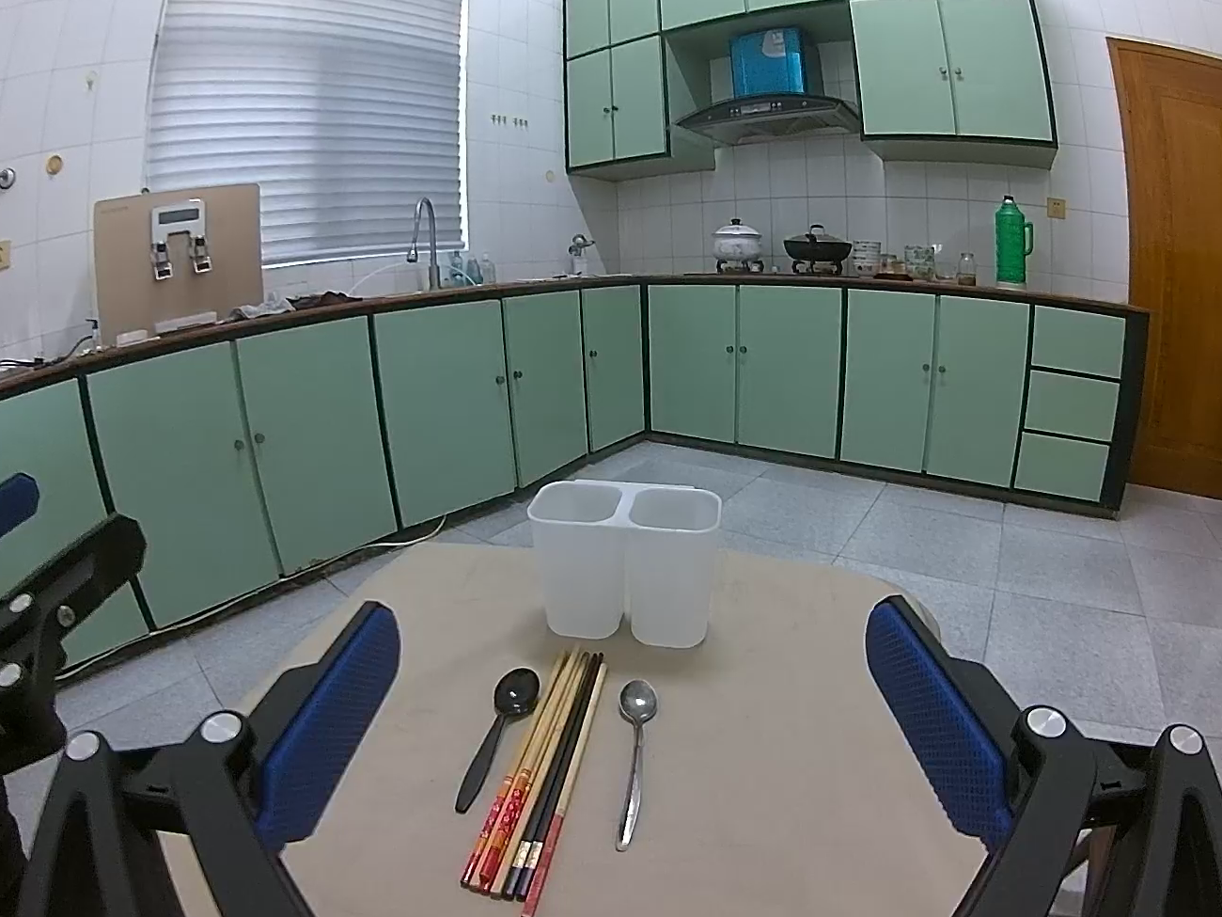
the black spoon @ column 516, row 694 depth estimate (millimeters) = 400
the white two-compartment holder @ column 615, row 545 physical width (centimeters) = 14.3
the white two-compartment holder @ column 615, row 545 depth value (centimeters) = 44.2
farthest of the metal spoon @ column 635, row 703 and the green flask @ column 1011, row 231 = green flask
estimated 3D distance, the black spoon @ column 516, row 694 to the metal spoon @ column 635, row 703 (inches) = 3.5
